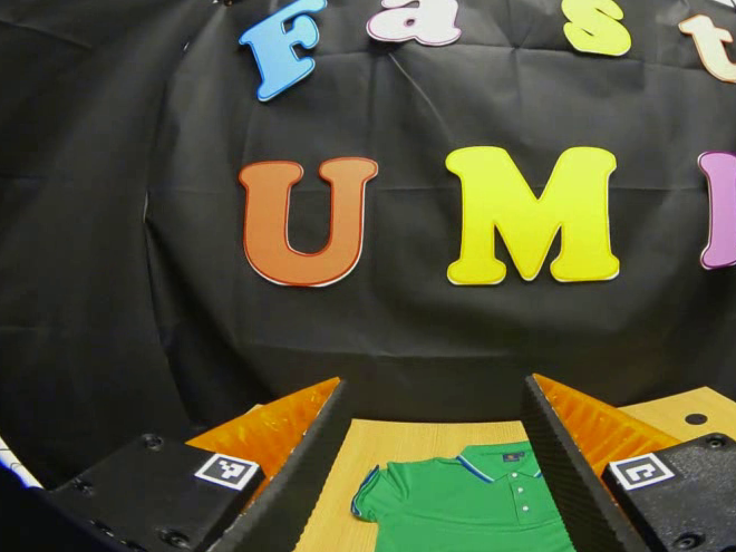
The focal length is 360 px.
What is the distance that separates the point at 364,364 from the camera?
71.1 centimetres

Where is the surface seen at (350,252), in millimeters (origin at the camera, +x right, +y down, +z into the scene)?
(-35, -52, 704)

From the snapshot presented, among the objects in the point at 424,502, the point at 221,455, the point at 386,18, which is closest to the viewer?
the point at 221,455

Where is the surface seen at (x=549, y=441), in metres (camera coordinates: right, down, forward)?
(0.059, 0.068, 0.101)

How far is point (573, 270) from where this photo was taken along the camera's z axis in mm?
599

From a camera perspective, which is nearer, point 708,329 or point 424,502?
point 424,502

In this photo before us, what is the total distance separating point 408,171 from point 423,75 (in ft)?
0.831

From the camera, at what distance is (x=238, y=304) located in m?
0.753

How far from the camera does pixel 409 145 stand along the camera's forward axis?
2.182 ft

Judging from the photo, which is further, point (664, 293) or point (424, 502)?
point (664, 293)

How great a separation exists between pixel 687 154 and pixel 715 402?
0.635 meters

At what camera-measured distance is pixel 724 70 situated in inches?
15.63

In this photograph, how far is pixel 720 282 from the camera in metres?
0.497

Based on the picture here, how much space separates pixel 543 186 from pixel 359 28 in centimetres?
62.5

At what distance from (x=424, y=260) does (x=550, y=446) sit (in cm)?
57.9

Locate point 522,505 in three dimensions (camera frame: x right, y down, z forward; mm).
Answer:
(188, 381, 373)

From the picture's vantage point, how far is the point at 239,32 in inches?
29.71

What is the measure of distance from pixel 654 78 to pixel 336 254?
866 mm

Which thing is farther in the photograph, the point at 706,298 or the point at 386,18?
the point at 386,18

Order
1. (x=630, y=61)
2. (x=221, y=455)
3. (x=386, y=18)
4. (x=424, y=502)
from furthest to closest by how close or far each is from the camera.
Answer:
(x=386, y=18)
(x=630, y=61)
(x=424, y=502)
(x=221, y=455)

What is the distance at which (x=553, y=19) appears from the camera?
0.557m

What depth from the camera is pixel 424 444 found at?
59.8cm

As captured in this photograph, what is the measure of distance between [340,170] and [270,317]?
37.6cm
